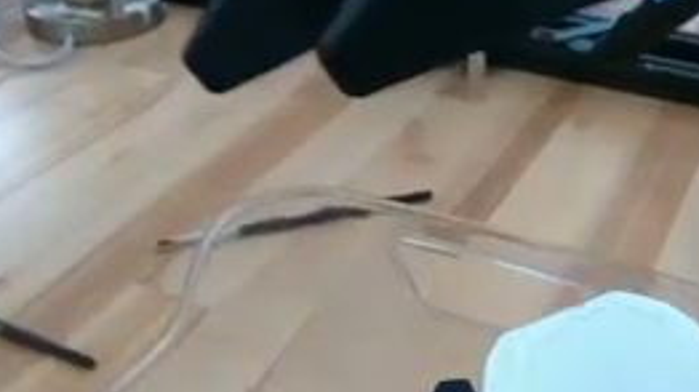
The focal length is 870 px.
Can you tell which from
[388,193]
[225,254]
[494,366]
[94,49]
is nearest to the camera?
[494,366]

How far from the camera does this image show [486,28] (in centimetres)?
16.0

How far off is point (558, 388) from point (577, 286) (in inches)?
13.01

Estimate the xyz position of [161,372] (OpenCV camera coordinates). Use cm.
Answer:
(-7.7, 7.5, 37.8)

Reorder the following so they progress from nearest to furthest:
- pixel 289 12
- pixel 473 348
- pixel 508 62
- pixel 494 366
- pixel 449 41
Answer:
pixel 494 366 < pixel 449 41 < pixel 289 12 < pixel 473 348 < pixel 508 62

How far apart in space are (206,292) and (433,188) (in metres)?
0.140

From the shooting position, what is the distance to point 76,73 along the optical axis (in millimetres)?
637

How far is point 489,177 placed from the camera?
0.494 meters

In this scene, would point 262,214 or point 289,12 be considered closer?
point 289,12

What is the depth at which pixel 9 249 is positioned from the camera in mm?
461

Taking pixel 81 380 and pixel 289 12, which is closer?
pixel 289 12

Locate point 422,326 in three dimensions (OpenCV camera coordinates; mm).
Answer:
(34, 59, 390)

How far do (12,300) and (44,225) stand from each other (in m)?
0.060

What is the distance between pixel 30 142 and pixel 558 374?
0.510m

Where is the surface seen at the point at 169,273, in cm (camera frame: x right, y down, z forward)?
(-8.4, 3.8, 43.7)

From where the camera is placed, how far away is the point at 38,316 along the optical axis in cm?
41.6

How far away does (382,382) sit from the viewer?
0.361 m

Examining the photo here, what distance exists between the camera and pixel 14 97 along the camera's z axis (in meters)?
0.607

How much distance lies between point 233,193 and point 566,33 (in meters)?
0.256

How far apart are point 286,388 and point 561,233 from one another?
0.556ft

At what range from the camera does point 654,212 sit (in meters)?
0.456

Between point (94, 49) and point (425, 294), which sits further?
point (94, 49)

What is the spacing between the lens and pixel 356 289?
41.6cm
